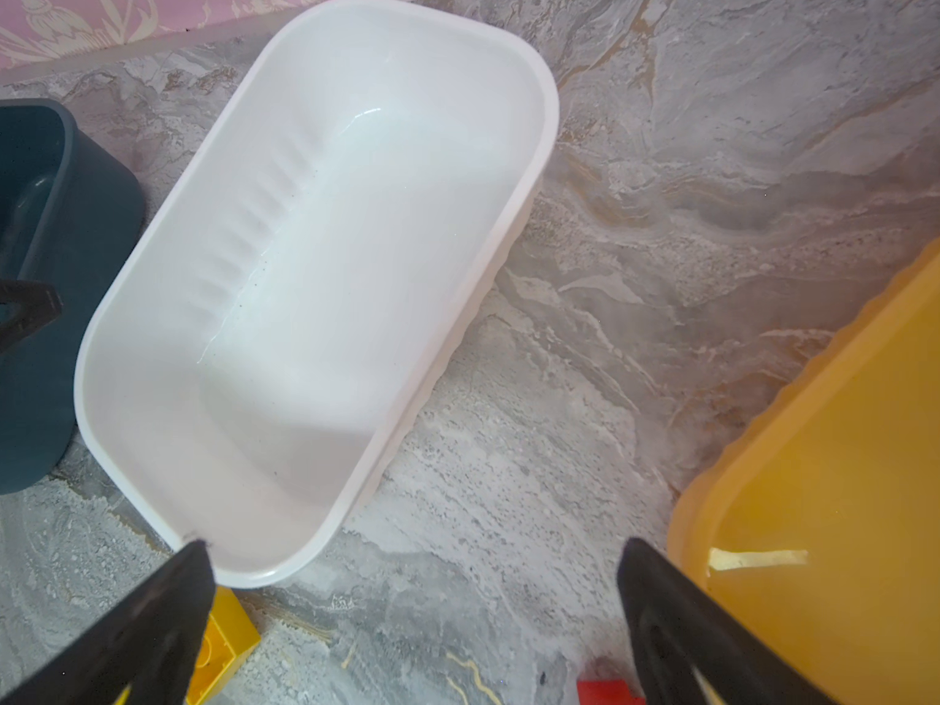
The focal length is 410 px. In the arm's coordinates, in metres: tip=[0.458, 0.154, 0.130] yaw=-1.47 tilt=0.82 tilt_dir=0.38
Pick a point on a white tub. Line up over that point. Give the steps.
White tub: pixel (330, 274)
Spot straight below the gripper: (475, 514)
Gap right in the picture ≈ -0.077 m
Gap up in the picture ≈ 0.123 m
Picture right, in the arm's axes = (cos(yaw), sin(yaw)) = (cos(-1.47), sin(-1.47)) = (0.101, -0.995)
Picture up, in the arm's axes = (-sin(yaw), cos(yaw)) = (0.995, 0.101)
Move = gap right × picture right + gap up × picture up = -0.077 × (0.101, -0.995) + 0.123 × (0.995, 0.101) = (0.115, 0.089) m
Target = tip + move = (0.458, 0.154) + (0.115, 0.089) = (0.573, 0.243) m
Distance to move = √(0.115² + 0.089²) = 0.145 m
Already lined up (within 0.02 m)? 0.145 ≥ 0.02, so no
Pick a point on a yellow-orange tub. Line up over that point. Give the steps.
Yellow-orange tub: pixel (870, 478)
Spot straight below the gripper: (475, 514)
Gap right in the picture ≈ 0.151 m
Gap up in the picture ≈ 0.015 m
Picture right, in the arm's axes = (cos(yaw), sin(yaw)) = (cos(-1.47), sin(-1.47)) = (0.101, -0.995)
Picture up, in the arm's axes = (-sin(yaw), cos(yaw)) = (0.995, 0.101)
Move = gap right × picture right + gap up × picture up = 0.151 × (0.101, -0.995) + 0.015 × (0.995, 0.101) = (0.030, -0.149) m
Target = tip + move = (0.458, 0.154) + (0.030, -0.149) = (0.488, 0.005) m
Distance to move = √(0.030² + (-0.149)²) = 0.152 m
Already lined up (within 0.02 m)? 0.152 ≥ 0.02, so no
